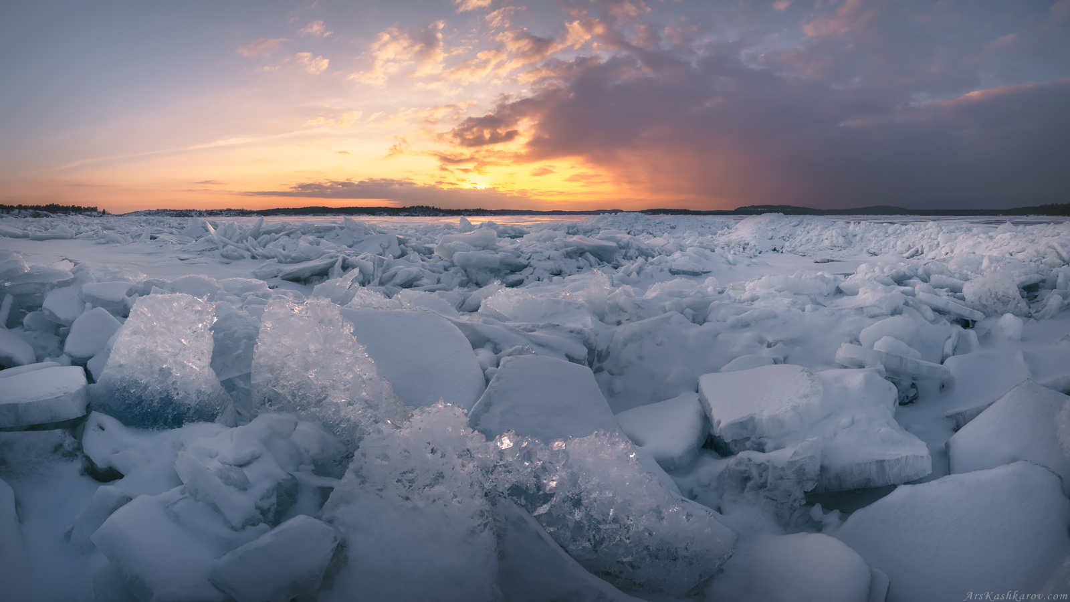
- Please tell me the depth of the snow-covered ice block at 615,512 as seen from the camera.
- approximately 140 centimetres
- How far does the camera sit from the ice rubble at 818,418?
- approximately 182 centimetres
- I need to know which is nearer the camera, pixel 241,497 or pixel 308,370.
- pixel 241,497
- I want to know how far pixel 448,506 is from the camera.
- approximately 131 centimetres
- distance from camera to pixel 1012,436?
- approximately 166 centimetres
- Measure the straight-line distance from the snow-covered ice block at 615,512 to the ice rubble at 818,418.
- approximately 88 centimetres
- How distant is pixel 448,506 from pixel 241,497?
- approximately 53 centimetres
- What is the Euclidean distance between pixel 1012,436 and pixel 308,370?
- approximately 221 centimetres
